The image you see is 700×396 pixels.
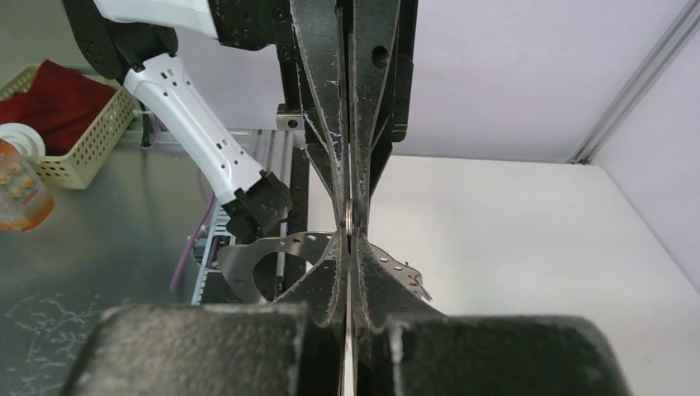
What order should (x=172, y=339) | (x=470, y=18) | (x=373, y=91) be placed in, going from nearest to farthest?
(x=172, y=339) < (x=373, y=91) < (x=470, y=18)

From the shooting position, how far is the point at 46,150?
0.64m

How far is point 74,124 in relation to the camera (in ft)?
2.25

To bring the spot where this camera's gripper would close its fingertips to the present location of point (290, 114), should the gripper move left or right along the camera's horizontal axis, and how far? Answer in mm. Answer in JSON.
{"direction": "left", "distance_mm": 35}

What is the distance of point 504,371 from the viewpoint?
0.03m

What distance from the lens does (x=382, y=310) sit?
7.3 cm

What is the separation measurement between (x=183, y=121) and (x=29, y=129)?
1.317 ft

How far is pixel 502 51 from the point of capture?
698 millimetres

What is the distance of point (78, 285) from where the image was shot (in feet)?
1.69

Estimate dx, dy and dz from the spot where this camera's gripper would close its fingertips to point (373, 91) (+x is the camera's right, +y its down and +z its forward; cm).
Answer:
(1.1, -6.4, 0.8)

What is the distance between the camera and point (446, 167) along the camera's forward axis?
790mm

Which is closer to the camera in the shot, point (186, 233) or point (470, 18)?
point (186, 233)

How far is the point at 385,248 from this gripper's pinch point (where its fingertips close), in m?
0.49

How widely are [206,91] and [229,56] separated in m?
0.10

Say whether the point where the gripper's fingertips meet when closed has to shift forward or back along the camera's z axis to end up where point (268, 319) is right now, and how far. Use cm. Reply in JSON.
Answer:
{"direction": "back", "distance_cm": 11.6}

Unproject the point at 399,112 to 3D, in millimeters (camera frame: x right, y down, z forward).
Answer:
(27, -49, 203)

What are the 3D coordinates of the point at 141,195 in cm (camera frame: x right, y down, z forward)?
(-38.4, -0.5, 64.1)

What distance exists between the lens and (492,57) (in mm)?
707

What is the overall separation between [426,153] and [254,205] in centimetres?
52.5

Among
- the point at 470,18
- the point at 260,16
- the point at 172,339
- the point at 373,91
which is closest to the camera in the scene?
the point at 172,339

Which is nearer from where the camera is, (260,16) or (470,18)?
(260,16)

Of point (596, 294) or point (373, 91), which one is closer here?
point (373, 91)

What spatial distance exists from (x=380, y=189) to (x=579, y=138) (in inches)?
21.55

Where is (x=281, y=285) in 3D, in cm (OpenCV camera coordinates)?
(-11.3, 13.7, 56.1)

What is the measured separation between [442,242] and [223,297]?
15.06 inches

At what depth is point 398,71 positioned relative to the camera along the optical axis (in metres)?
0.19

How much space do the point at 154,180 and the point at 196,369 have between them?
2.416ft
